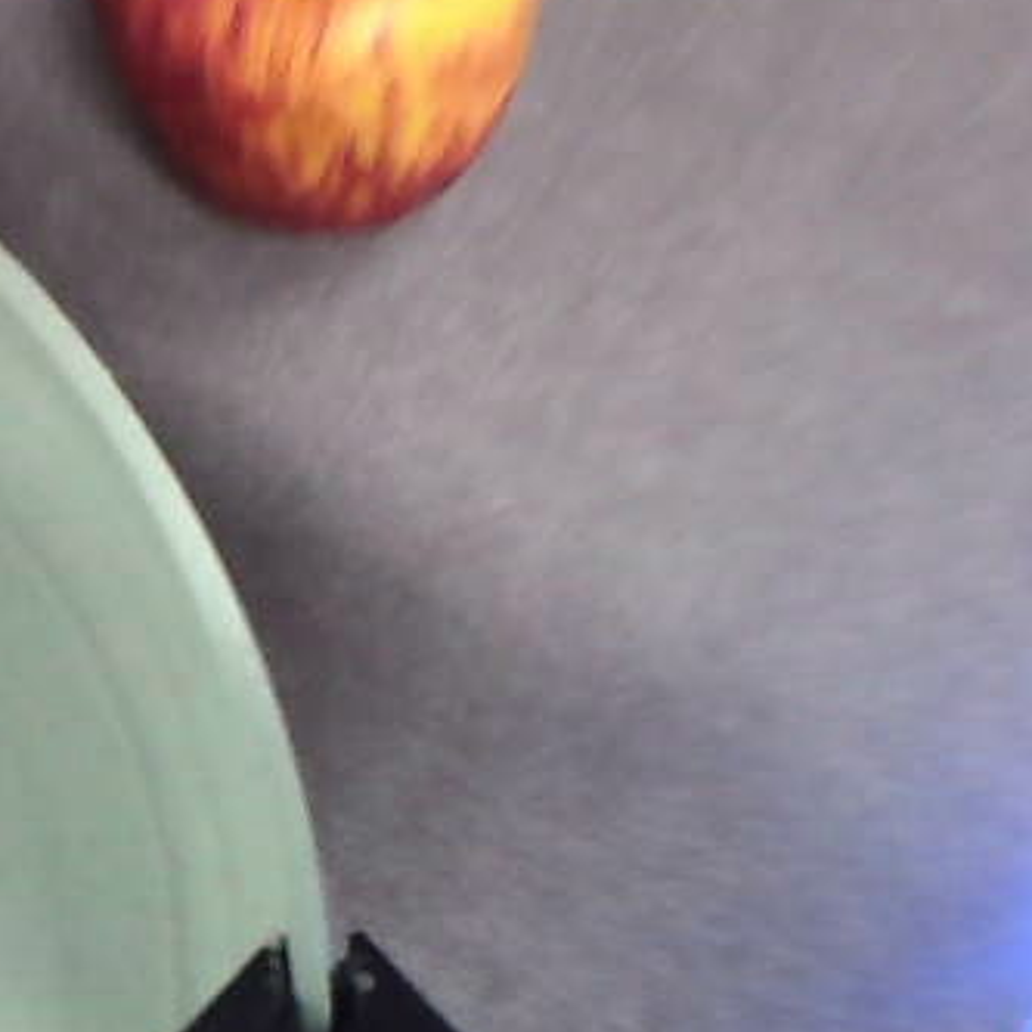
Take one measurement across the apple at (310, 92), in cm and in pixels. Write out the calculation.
Physical size ~ 6.3 cm
Endpoints: (125, 92), (512, 92)
Apparent size = 512 - 125 = 387 px
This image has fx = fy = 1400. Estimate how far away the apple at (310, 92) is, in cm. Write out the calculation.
Depth = focal length * physical size / apparent size = 1400 * 6.3 / 387 = 22.8 cm
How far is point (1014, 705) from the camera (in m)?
0.246
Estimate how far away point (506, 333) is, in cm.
26.2
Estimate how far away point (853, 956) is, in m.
0.245
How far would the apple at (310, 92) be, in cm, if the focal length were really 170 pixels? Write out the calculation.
Depth = focal length * physical size / apparent size = 170 * 6.3 / 387 = 2.8 cm
